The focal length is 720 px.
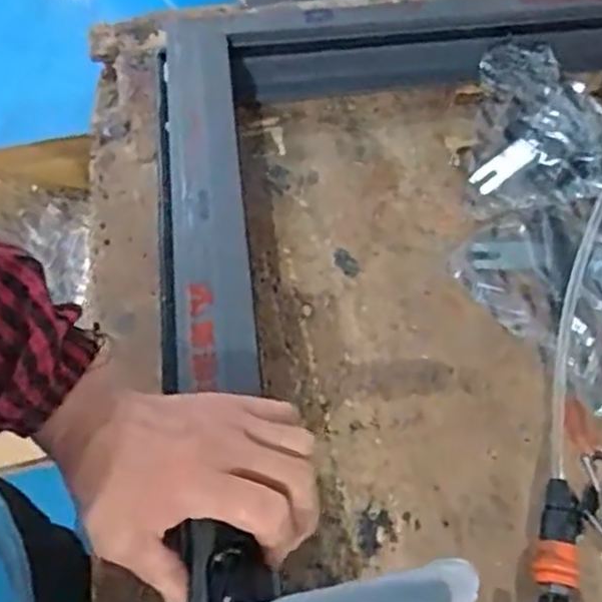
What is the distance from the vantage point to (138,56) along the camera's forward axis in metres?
0.692

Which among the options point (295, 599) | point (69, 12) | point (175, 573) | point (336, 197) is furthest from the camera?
point (69, 12)

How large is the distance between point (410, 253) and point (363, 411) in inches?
5.42

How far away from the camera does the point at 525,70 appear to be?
2.059ft

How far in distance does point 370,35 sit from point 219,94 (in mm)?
151

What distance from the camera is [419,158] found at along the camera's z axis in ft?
2.037

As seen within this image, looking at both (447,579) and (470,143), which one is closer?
(447,579)

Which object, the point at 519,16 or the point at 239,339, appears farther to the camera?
the point at 519,16

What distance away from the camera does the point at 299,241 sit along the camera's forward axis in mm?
586

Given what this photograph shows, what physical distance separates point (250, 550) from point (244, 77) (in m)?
0.417

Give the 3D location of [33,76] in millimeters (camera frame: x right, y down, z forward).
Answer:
(-843, -711, 2271)

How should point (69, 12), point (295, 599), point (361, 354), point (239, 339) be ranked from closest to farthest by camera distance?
point (295, 599) → point (239, 339) → point (361, 354) → point (69, 12)

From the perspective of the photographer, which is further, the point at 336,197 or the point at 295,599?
the point at 336,197

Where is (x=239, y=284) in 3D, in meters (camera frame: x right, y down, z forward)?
(-0.040, -0.011, 0.484)

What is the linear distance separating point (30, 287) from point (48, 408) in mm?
64

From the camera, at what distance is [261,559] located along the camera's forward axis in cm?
40.2

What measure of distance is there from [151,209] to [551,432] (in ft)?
1.179

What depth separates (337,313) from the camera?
55.9 cm

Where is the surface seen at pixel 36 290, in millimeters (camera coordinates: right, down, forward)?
(-138, -6, 389)

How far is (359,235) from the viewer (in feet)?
1.921

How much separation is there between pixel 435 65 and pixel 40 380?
1.495 ft

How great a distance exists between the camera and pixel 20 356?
380 millimetres

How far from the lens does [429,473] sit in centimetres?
50.0
